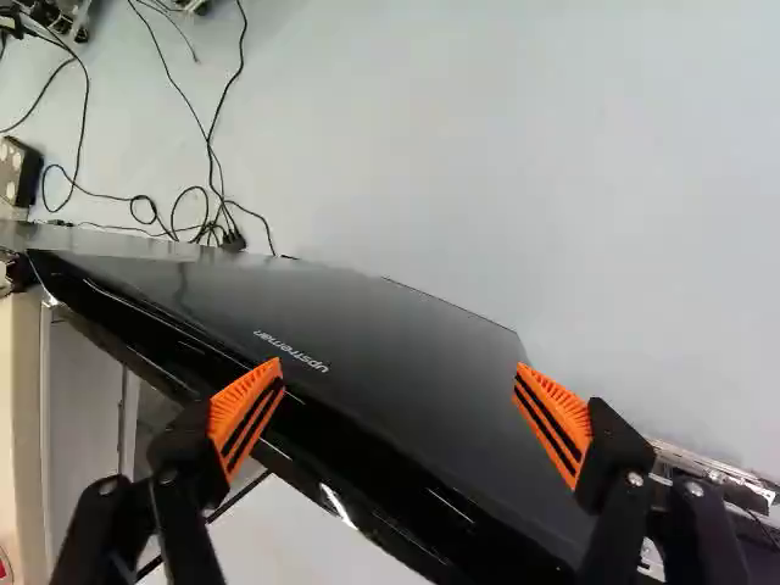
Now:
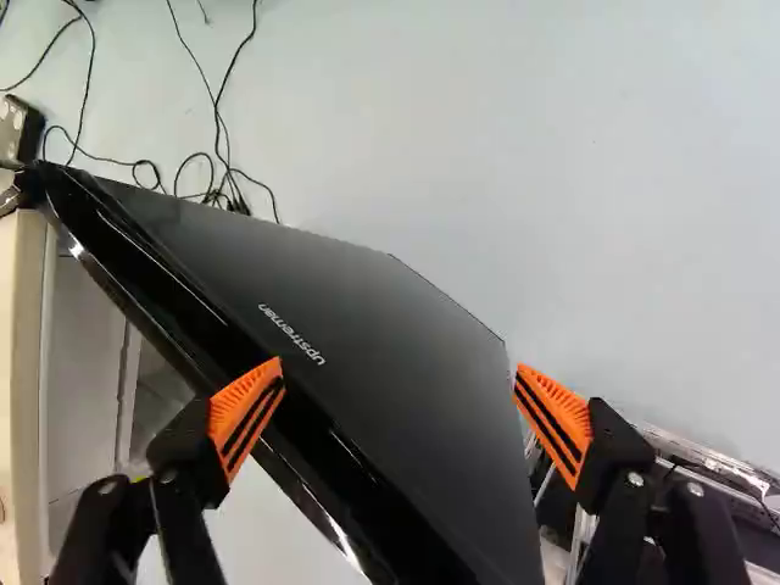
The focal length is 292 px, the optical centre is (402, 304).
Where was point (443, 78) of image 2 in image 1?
[425, 105]
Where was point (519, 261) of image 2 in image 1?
[511, 279]
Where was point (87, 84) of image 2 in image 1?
[82, 124]
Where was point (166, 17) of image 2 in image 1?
[155, 58]
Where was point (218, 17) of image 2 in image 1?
[206, 55]
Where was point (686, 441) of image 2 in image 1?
[690, 453]
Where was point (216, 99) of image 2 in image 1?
[208, 134]
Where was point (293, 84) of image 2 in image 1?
[281, 117]
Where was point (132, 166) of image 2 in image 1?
[129, 201]
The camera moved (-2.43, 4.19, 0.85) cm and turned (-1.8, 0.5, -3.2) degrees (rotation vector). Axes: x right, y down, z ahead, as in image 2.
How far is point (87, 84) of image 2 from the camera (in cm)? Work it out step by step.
Match in image 1: (82, 124)
Lens distortion: too large to triangulate
Depth by eye ≈ 141.4 cm
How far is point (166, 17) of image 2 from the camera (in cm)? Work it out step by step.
Match in image 1: (155, 58)
Lens distortion: too large to triangulate
Depth by eye ≈ 121.0 cm
